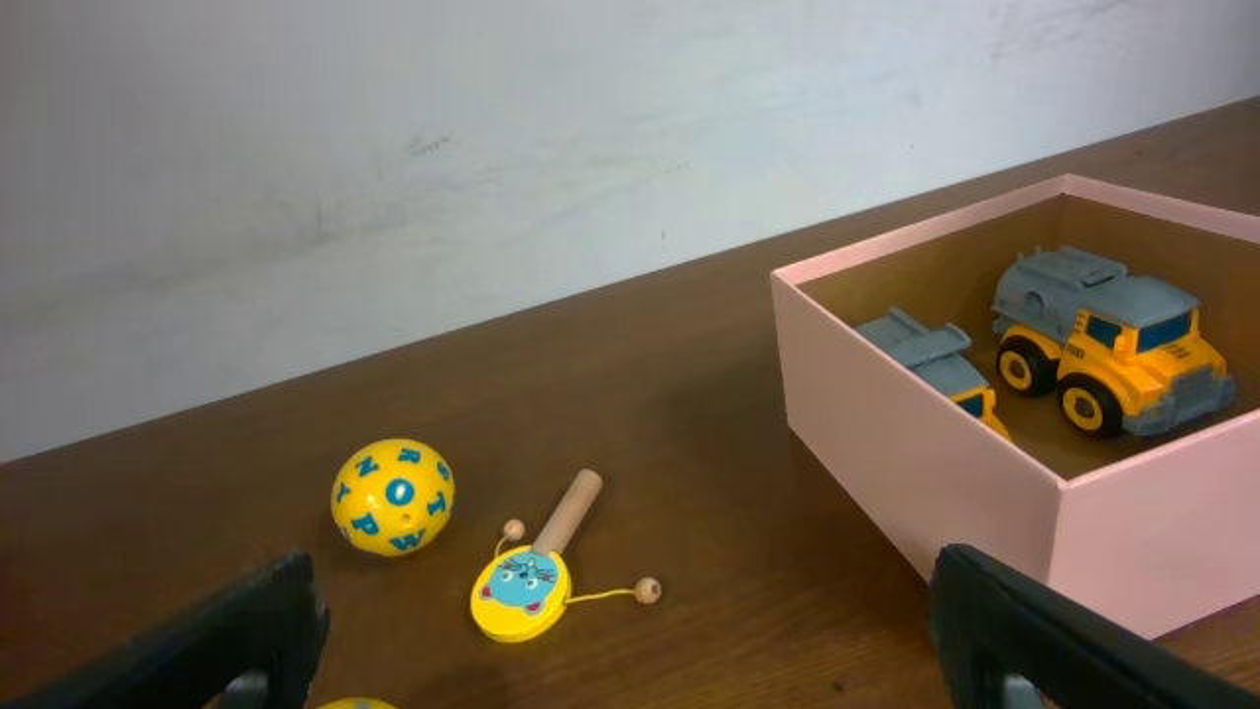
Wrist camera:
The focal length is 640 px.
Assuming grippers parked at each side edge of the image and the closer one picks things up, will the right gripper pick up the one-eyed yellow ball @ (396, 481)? No
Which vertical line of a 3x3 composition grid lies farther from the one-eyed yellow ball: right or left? Right
